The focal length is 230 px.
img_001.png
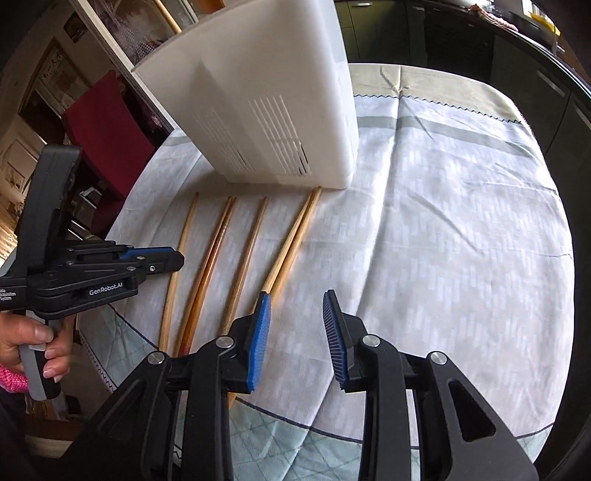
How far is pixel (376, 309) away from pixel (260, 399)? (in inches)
4 in
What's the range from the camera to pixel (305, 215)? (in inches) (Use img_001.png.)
7 in
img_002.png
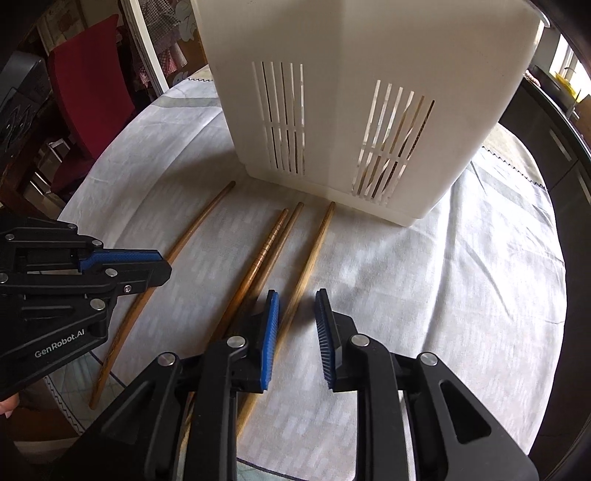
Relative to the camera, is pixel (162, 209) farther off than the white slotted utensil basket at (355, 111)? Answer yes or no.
Yes
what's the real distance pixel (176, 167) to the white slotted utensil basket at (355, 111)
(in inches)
7 in
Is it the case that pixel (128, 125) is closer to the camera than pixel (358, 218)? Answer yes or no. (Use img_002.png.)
No
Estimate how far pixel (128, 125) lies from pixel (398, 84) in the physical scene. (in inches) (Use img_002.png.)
13 in
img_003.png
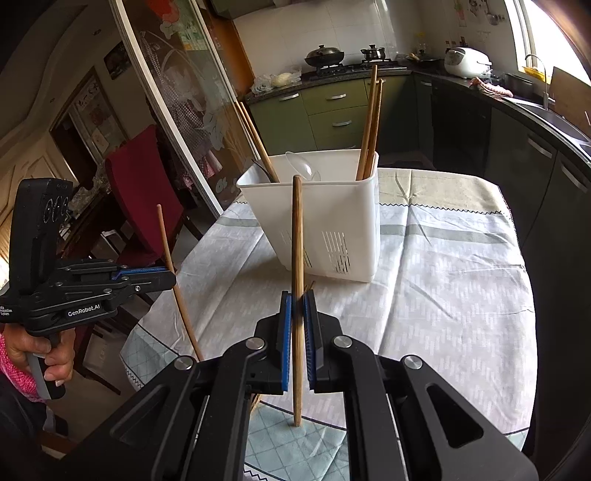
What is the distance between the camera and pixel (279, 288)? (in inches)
13 in
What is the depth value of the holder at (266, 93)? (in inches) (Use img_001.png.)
4 in
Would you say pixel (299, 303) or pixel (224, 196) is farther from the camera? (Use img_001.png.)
Pixel (224, 196)
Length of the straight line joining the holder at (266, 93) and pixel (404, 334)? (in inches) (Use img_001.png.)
7 in
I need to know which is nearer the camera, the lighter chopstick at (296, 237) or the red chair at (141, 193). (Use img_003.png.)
The lighter chopstick
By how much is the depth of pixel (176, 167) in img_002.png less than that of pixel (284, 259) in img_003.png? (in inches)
5 in
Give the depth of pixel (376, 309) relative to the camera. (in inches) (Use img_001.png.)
5 in
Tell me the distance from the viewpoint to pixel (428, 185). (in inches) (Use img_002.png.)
4 in
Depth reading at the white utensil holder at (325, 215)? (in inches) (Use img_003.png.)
9 in
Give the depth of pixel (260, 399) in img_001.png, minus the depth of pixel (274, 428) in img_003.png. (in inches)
-2 in
